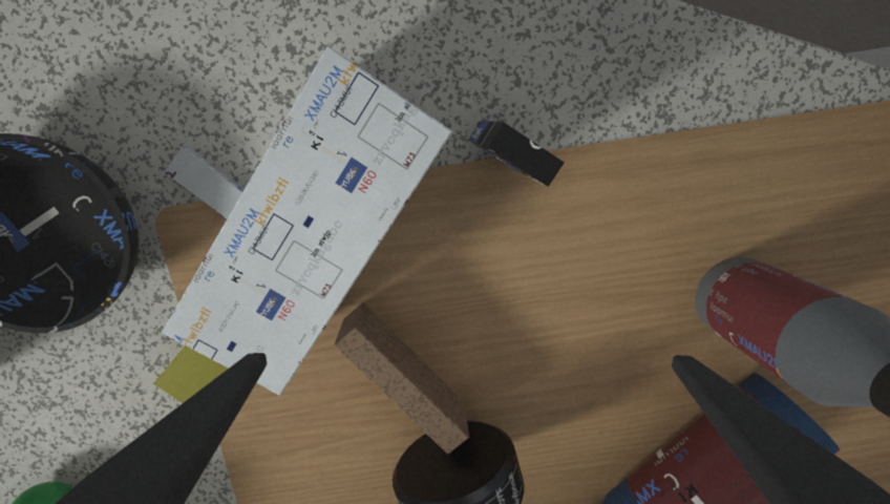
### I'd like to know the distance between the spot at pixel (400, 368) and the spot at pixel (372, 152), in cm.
14.6

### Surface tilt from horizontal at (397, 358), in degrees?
89

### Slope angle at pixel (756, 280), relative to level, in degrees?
90

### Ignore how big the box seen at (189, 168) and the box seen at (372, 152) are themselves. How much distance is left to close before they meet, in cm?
0.5

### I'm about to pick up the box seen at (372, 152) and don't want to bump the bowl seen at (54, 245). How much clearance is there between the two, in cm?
4.4

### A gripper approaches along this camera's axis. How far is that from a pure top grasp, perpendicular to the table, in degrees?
15

